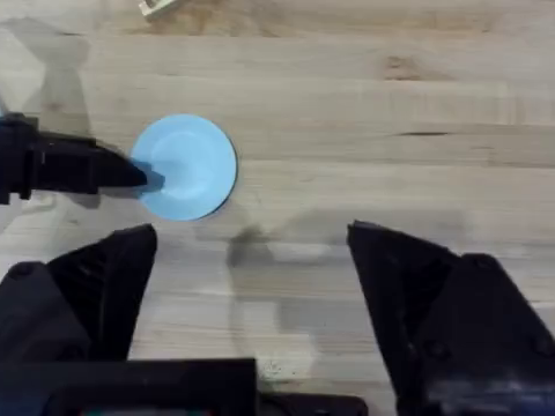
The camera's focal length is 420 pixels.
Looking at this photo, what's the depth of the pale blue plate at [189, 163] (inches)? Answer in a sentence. The pale blue plate at [189, 163] sits 17.6 inches from the camera.
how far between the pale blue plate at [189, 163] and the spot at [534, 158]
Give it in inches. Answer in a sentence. The spot at [534, 158] lies at a distance from the pale blue plate at [189, 163] of about 14.3 inches.
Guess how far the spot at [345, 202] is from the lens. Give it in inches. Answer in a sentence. From where the picture was taken, the spot at [345, 202] is about 17.9 inches away.
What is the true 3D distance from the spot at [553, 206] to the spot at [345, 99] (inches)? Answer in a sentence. A string stretched from the spot at [553, 206] to the spot at [345, 99] would measure 9.5 inches.
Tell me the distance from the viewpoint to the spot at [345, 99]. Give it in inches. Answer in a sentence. The distance between the lens and the spot at [345, 99] is 18.1 inches.
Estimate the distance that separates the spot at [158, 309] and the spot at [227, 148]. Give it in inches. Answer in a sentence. The distance of the spot at [158, 309] from the spot at [227, 148] is about 7.3 inches.
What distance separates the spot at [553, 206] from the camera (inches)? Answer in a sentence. The distance between the lens and the spot at [553, 206] is 18.0 inches.
